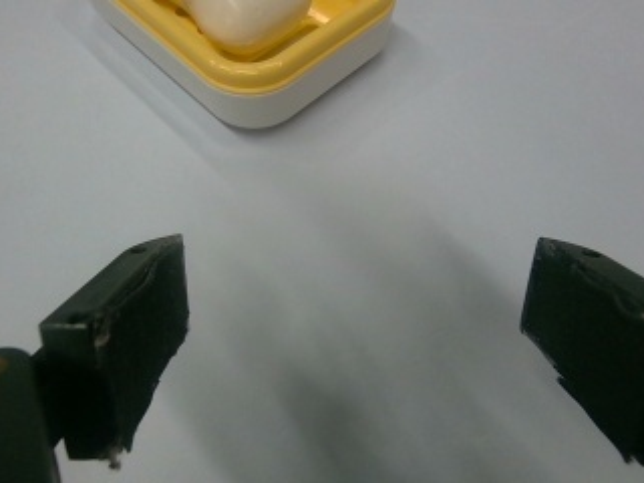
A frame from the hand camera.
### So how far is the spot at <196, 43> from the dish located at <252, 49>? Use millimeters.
around 23 mm

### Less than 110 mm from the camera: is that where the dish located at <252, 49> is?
no

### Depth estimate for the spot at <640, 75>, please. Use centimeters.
around 21.2 cm

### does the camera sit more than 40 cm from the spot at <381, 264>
no

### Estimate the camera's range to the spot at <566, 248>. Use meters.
around 0.085 m

